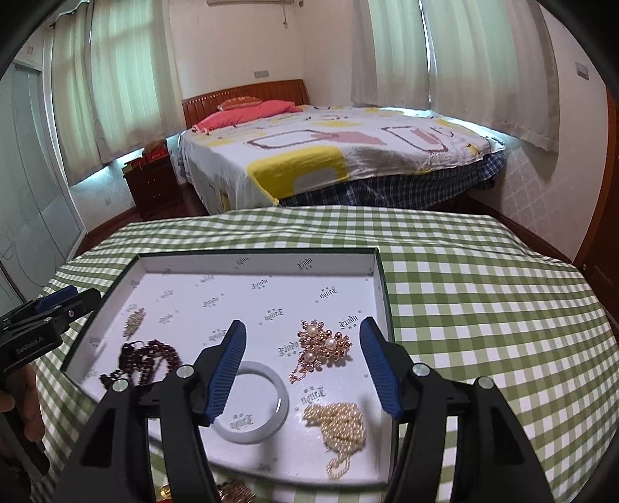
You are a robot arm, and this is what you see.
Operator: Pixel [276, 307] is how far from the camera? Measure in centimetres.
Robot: 23.4 centimetres
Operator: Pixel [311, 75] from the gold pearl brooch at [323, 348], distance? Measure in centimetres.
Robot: 285.3 centimetres
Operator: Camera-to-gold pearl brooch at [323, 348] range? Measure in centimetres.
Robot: 17.8 centimetres
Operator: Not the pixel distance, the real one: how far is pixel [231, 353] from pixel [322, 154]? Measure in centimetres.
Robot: 46.5 centimetres
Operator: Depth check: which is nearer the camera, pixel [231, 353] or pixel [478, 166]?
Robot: Pixel [231, 353]
